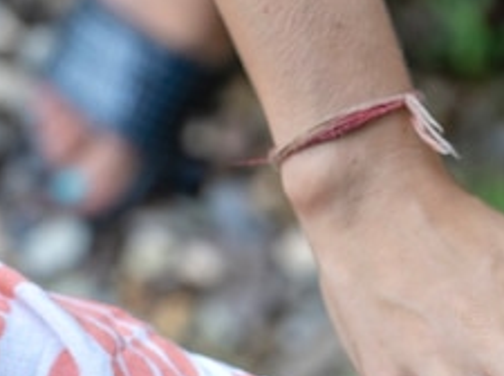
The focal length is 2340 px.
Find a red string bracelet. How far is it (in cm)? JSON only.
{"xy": [359, 121], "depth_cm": 71.9}
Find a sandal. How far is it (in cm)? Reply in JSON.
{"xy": [131, 97], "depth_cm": 102.8}
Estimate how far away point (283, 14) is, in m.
0.712
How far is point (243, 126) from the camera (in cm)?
106.4
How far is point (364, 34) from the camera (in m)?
0.721
